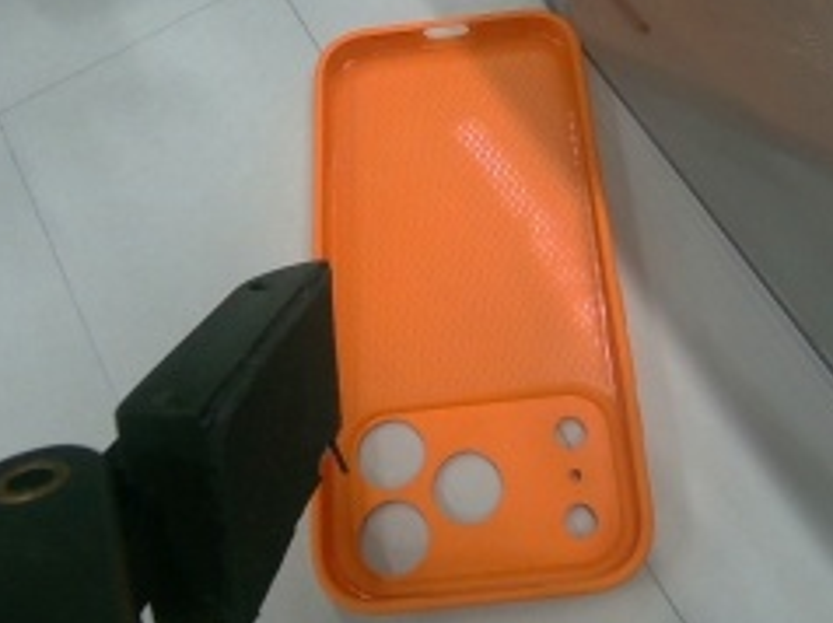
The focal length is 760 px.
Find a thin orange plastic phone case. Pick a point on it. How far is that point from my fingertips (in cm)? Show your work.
Where the fingertips would meet: pixel (590, 316), depth ≈ 11.2 cm
Thin orange plastic phone case: pixel (463, 222), depth ≈ 20.4 cm
Ahead = object depth - fingertip depth = 20.4 - 11.2 = 9.2 cm
Right of the fingertips ≈ -2.7 cm
Down from the fingertips ≈ -2.0 cm
Straight-line distance = √(ahead² + right² + down²) = √(9.2² + (-2.7)² + (-2.0)²) = 9.8 cm
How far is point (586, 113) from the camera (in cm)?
20.9
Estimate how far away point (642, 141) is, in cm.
21.2
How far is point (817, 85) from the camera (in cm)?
12.5
